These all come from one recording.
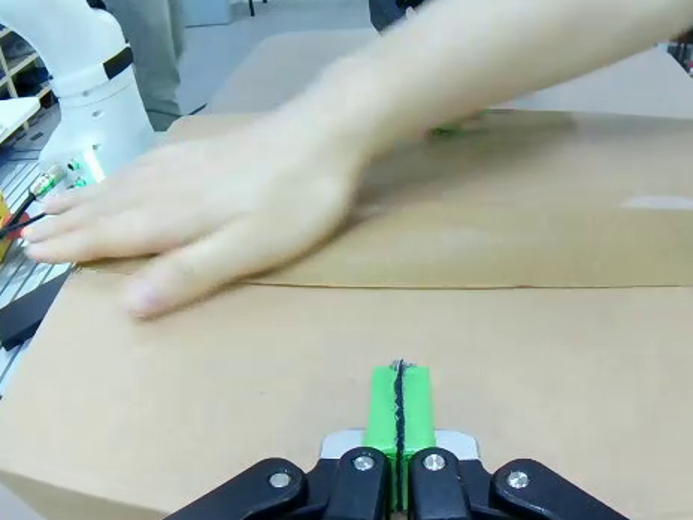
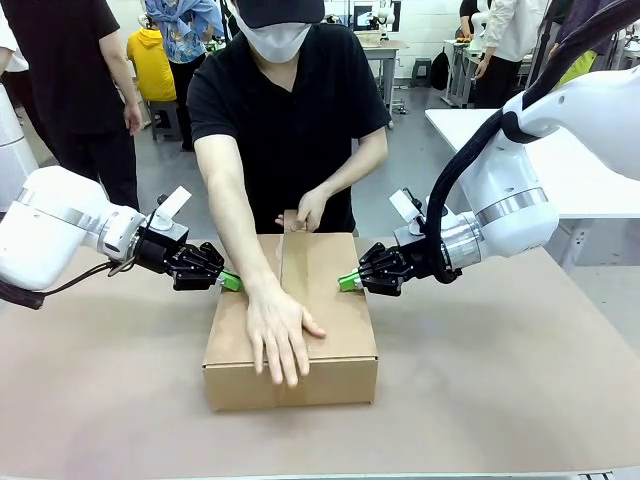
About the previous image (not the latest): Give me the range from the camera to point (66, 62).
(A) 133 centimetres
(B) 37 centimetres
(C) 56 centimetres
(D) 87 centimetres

C

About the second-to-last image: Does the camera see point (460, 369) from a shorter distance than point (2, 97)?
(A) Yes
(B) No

A

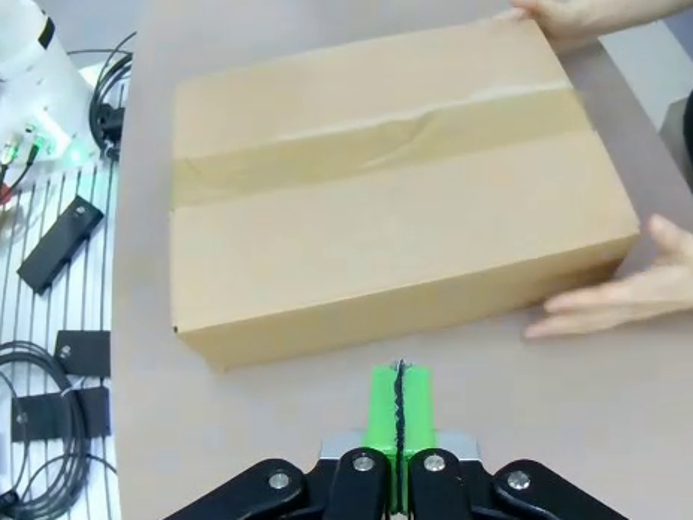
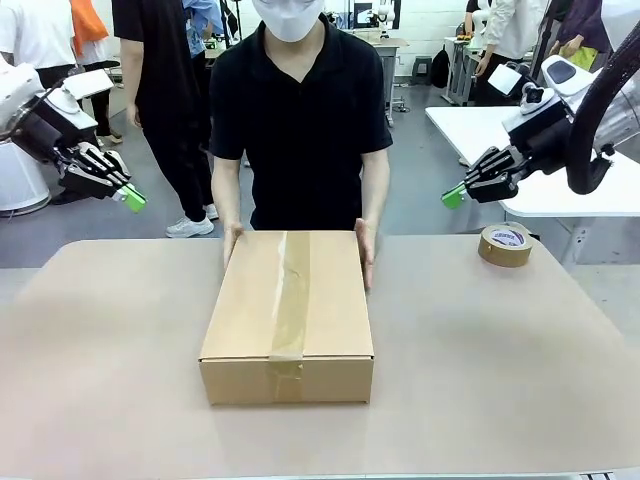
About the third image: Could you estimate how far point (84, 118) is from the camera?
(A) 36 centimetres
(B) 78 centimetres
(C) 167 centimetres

B

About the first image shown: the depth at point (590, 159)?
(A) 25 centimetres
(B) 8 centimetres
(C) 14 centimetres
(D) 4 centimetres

A

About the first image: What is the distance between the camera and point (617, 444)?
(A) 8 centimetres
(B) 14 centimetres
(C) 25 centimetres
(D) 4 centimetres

B

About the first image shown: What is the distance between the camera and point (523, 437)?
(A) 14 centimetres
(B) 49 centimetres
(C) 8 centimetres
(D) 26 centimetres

A

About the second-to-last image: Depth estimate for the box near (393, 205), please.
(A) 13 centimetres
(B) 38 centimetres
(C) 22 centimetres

B

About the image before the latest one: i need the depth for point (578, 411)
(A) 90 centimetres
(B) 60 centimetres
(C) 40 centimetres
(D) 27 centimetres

C

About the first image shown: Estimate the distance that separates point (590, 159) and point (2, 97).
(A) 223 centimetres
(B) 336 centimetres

B

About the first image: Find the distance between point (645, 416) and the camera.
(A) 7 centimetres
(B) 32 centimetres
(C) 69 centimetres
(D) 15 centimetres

D

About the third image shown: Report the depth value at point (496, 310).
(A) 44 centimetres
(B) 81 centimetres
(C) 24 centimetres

A

